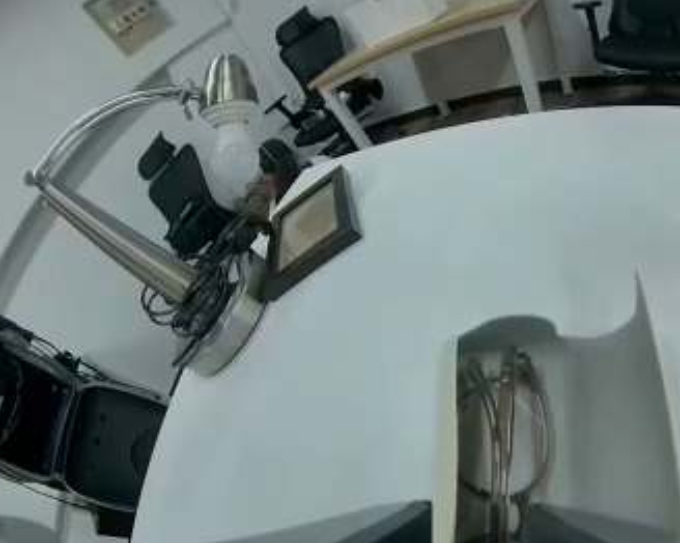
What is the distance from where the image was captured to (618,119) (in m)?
0.19

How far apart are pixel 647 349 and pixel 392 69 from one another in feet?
8.79

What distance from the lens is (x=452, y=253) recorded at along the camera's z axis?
0.675 ft

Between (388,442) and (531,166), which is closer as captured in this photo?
(388,442)

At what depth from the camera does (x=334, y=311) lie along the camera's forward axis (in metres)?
0.25

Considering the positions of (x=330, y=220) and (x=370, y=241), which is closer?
(x=370, y=241)

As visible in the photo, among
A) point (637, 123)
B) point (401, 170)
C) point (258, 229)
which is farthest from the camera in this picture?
point (258, 229)

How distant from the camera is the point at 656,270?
10.3cm

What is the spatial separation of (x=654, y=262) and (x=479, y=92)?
96.55 inches

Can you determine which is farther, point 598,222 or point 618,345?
point 598,222

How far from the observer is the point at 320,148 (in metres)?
3.00

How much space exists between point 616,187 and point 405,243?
6.29 inches

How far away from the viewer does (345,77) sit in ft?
4.59

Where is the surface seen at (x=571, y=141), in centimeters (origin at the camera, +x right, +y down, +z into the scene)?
(17.1, -11.8, 20.3)

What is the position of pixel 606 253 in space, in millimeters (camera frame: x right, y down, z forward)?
(140, -18, 129)

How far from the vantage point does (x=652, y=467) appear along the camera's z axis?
5.9 cm

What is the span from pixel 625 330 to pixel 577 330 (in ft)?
0.08

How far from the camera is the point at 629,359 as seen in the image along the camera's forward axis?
9.0 cm

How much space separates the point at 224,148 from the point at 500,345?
32.3 centimetres

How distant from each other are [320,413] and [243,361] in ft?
0.43

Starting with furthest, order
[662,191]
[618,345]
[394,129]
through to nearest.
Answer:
[394,129]
[662,191]
[618,345]

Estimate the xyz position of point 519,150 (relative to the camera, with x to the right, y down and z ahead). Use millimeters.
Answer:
(140, -112, 234)

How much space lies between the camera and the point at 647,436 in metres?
0.07
